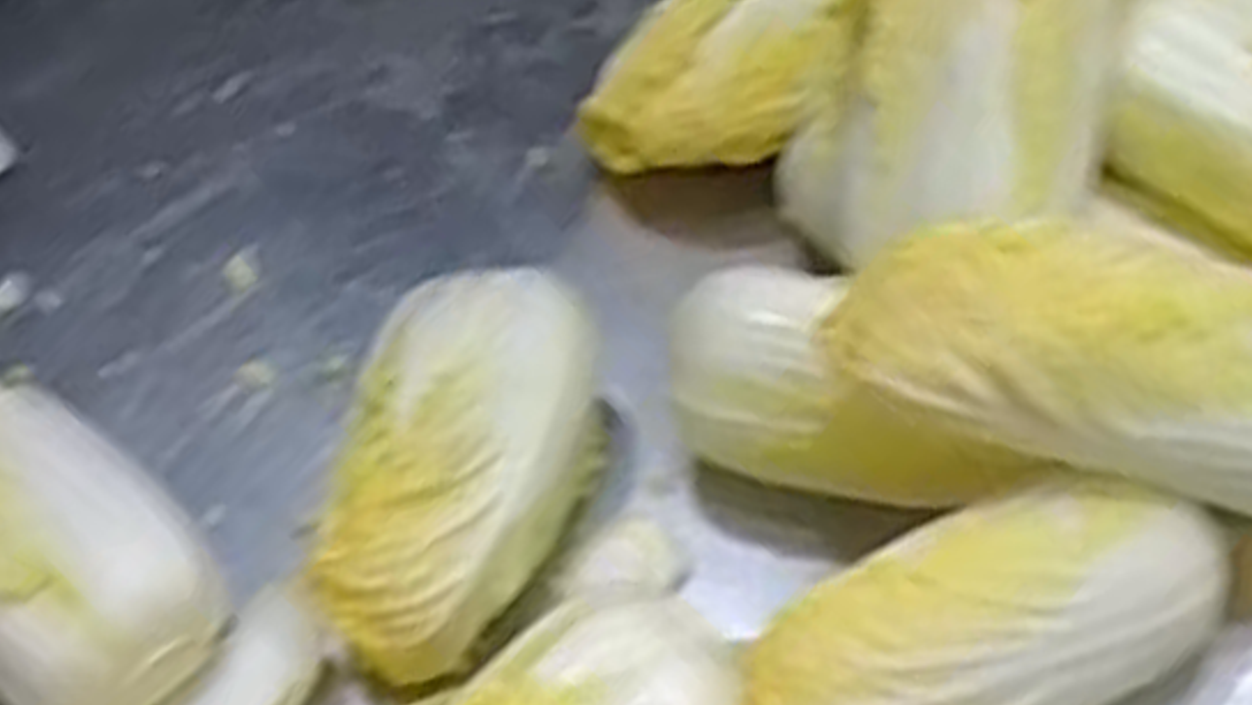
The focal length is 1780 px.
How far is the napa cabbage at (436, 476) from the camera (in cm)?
57.5
